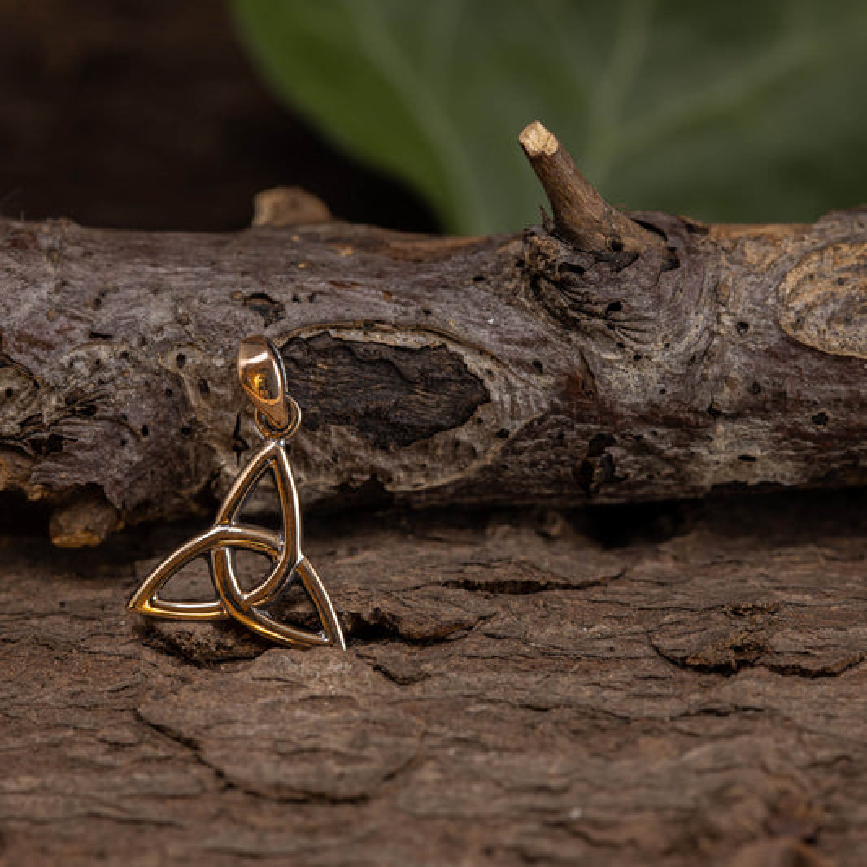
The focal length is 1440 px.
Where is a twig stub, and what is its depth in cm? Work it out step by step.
Location: (579, 200)
Edge pixels: (521, 132), (633, 252)
Apparent size = √((633 − 521)² + (252 − 132)²) = 164 px
True size ≈ 1.5 cm
Depth = focal length × true size ÷ apparent size = 1440 × 1.5 ÷ 164 = 13.2 cm
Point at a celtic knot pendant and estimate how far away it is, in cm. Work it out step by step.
Location: (248, 535)
Edge pixels: (244, 623), (270, 344)
Apparent size = √((270 − 244)² + (623 − 344)²) = 280 px
True size ≈ 2.7 cm
Depth = focal length × true size ÷ apparent size = 1440 × 2.7 ÷ 280 = 13.9 cm
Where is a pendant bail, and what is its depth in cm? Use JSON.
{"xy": [265, 383], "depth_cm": 13.6}
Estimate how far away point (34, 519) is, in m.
0.15
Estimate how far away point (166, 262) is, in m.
0.15
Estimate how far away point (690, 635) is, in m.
0.13
